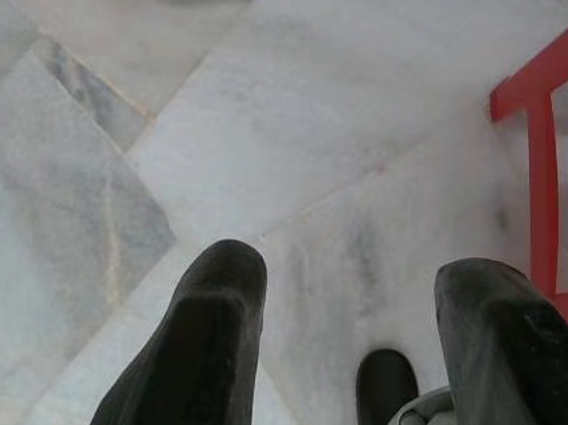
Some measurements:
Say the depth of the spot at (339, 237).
about 65.5 cm
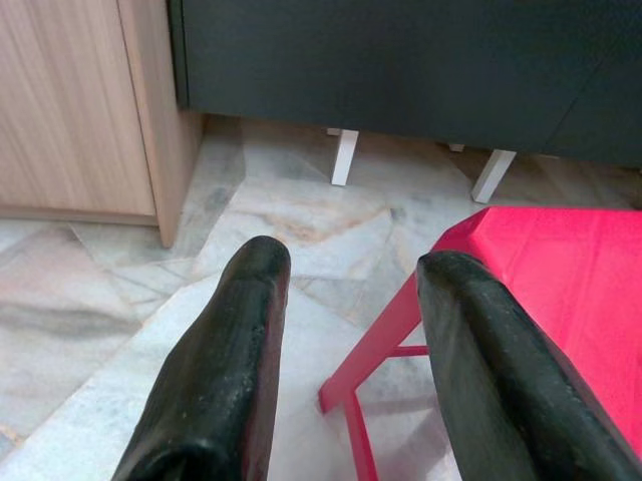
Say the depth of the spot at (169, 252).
about 83.0 cm
